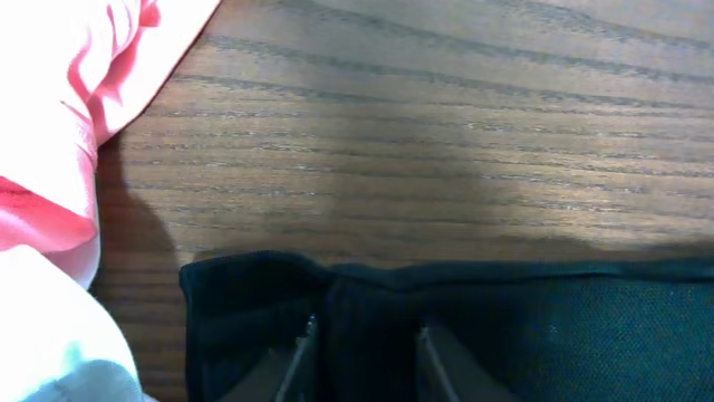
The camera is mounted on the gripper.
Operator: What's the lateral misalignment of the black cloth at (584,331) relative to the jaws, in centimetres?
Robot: right: 6.3 cm
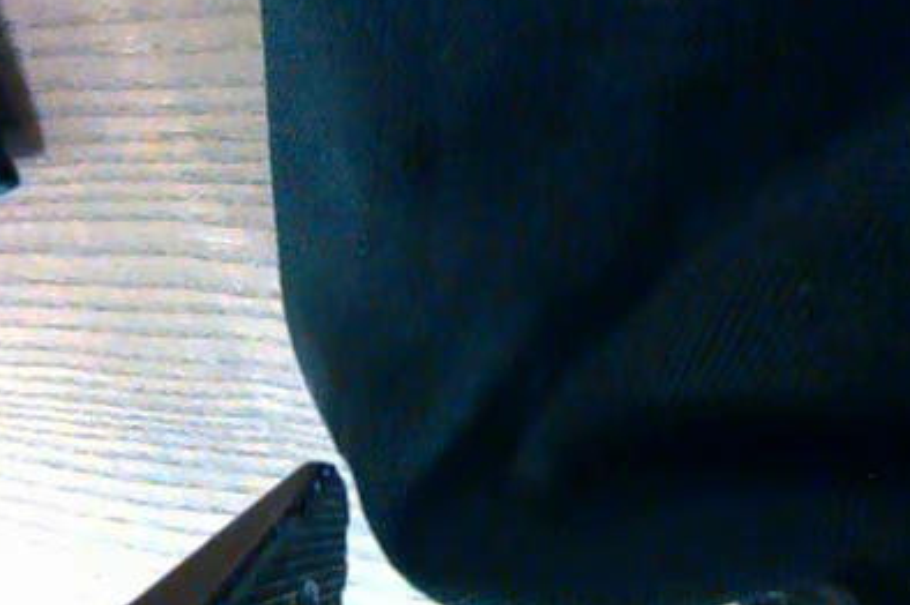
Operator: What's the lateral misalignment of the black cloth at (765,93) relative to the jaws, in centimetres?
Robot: right: 2.5 cm
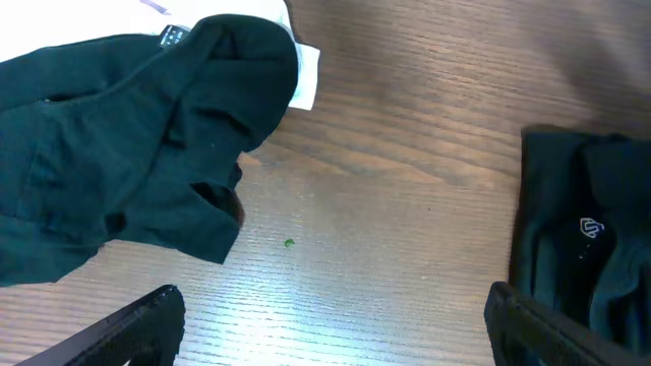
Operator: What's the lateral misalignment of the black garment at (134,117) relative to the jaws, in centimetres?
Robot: left: 12.9 cm
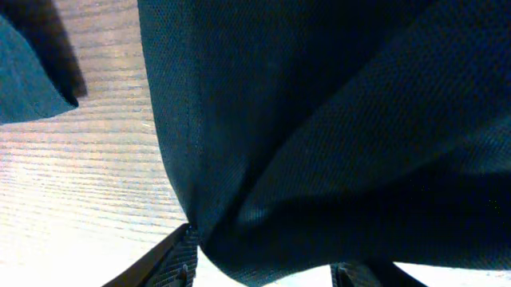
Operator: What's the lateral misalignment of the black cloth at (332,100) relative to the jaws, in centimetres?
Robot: right: 2.3 cm
